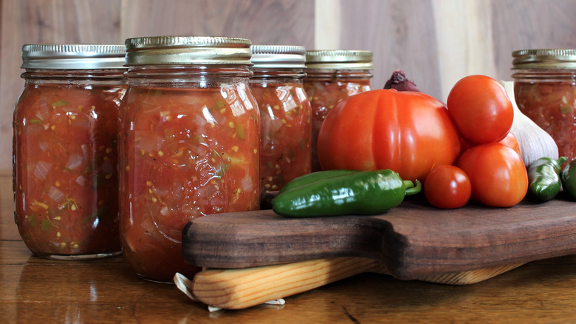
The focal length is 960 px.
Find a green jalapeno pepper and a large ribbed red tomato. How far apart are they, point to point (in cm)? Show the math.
Green jalapeno pepper: pixel (345, 194), depth: about 55.3 cm
Large ribbed red tomato: pixel (388, 134), depth: about 61.0 cm
Difference across the image: about 4.7 cm
Depth difference = 61.0 - 55.3 = 5.7 cm
Total distance = sqrt(difference across the image^2 + depth difference^2) = sqrt(4.7^2 + 5.7^2) = 7.4 cm
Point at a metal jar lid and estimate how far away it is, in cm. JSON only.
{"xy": [187, 49], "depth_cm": 54.6}
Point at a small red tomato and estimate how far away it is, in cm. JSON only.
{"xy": [495, 174], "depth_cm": 59.2}
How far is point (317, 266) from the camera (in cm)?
54.9
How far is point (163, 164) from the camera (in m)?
0.551
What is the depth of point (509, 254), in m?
0.540
